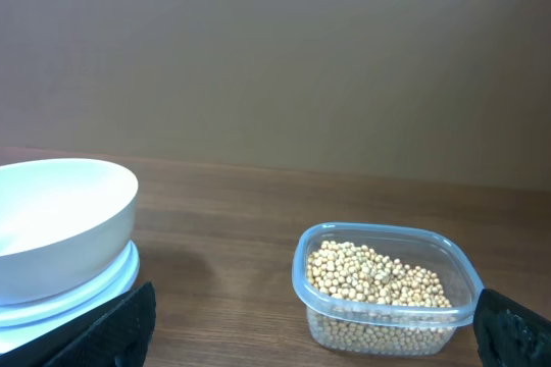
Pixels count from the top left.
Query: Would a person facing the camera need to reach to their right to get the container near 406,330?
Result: no
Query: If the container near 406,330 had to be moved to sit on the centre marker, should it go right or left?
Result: left
